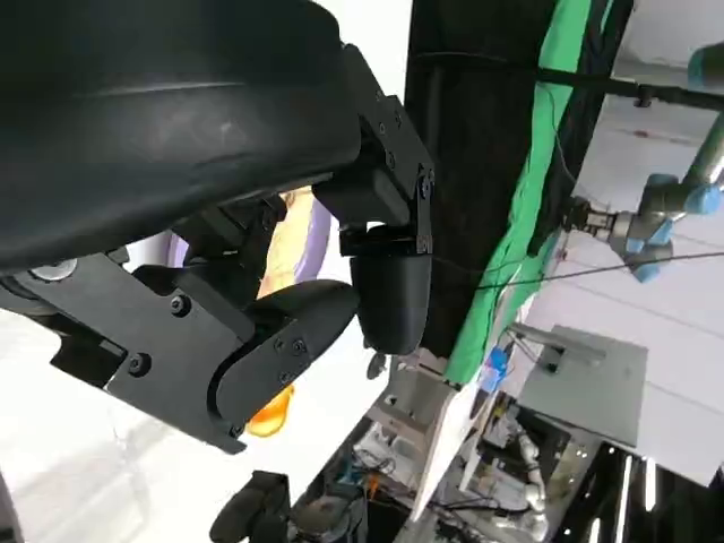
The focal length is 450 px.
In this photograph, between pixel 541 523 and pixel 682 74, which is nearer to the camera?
pixel 682 74

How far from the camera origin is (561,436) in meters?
2.36

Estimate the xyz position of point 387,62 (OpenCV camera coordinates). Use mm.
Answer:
(23, -249, 523)

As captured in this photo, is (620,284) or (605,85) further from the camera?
(620,284)

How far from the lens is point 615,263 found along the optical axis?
1.90 metres

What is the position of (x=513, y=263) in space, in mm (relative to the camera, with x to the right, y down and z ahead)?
(364, -26, 1118)

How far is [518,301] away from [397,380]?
1.88m

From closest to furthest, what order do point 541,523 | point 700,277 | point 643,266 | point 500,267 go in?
1. point 500,267
2. point 643,266
3. point 700,277
4. point 541,523

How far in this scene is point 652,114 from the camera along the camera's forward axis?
177.0 cm

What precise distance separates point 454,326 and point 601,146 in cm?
130.8

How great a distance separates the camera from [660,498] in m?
4.02

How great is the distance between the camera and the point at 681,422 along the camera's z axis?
2004 millimetres

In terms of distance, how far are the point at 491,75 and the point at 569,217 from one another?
2.214ft

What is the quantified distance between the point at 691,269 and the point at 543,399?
1.03m

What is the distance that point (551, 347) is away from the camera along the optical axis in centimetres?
159.7

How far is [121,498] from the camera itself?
36.8 centimetres

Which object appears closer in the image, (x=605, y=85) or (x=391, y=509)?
(x=605, y=85)

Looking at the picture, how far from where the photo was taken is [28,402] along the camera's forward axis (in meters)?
0.28

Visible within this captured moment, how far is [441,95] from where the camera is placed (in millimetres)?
918

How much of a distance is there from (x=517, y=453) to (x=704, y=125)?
179.1 centimetres

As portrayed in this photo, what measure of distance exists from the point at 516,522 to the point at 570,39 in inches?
88.02

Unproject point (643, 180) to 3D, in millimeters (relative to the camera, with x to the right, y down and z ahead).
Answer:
(1154, -391, 1852)

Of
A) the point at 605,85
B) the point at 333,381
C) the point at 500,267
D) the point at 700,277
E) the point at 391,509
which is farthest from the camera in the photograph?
the point at 391,509
